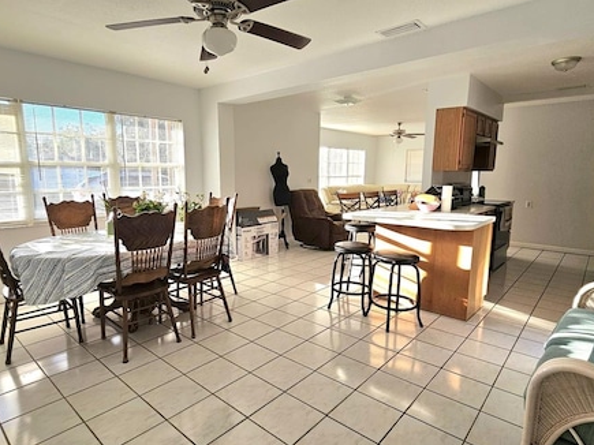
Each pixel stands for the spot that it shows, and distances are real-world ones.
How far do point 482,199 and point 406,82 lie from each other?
2183mm

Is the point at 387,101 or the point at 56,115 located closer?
the point at 56,115

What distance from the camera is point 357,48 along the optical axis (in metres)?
3.39

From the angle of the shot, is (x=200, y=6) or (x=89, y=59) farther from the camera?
(x=89, y=59)

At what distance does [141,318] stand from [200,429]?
1.48 metres

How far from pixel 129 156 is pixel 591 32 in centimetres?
457

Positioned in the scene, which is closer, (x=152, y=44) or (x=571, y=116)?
(x=152, y=44)

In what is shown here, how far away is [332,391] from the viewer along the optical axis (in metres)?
2.10

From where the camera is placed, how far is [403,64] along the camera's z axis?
3217 mm

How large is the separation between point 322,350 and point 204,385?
0.88m

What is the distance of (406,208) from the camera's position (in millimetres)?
3938

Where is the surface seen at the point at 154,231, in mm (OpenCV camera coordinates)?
(-982, 62, 2361)

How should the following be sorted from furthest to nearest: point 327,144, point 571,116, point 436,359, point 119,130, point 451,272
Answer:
1. point 327,144
2. point 571,116
3. point 119,130
4. point 451,272
5. point 436,359

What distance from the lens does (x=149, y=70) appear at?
4052 mm

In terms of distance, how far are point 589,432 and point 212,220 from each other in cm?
240

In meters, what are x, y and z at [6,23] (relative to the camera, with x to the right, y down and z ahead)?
(-2.34, -1.59, 2.70)

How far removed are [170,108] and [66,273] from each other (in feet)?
10.1

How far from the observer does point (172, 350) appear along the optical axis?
255 centimetres

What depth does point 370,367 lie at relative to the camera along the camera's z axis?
2.36 m

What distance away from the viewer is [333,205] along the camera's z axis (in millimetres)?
7987

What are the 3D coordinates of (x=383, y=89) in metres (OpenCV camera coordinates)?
(1.19, -1.86, 4.95)

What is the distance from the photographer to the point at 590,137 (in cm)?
561

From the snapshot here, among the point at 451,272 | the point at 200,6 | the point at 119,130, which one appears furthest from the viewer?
the point at 119,130
